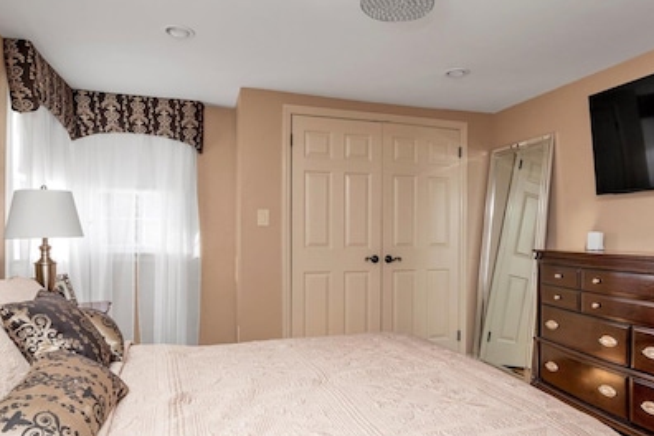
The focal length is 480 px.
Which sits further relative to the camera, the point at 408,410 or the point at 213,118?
the point at 213,118

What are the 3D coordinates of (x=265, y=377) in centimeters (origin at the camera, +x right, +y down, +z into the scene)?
(-24, 63, 188)

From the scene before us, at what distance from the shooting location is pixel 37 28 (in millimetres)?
2844

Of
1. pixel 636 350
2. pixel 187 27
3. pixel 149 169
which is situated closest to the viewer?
pixel 636 350

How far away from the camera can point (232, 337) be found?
14.8ft

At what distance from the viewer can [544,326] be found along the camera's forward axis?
3.06m

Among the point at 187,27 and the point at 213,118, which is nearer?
the point at 187,27

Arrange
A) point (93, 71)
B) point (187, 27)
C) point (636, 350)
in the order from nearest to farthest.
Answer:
point (636, 350)
point (187, 27)
point (93, 71)

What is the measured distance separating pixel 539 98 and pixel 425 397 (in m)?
3.12

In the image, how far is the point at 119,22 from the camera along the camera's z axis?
8.98 feet

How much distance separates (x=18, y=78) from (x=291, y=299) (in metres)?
2.31

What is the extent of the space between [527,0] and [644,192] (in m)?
1.49

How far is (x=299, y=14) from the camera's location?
8.40 feet

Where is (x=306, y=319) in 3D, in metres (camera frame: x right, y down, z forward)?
(-0.15, 0.85, 3.96)

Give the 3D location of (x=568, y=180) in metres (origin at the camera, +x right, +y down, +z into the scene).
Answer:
(1.86, -0.28, 3.50)

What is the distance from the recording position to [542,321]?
308 centimetres

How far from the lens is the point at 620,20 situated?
8.10 ft

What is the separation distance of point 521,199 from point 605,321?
161 centimetres

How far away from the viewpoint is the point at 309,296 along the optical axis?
13.0 feet

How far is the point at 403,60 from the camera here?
318cm

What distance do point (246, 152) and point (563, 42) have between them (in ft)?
7.87

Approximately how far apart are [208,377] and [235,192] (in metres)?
2.76
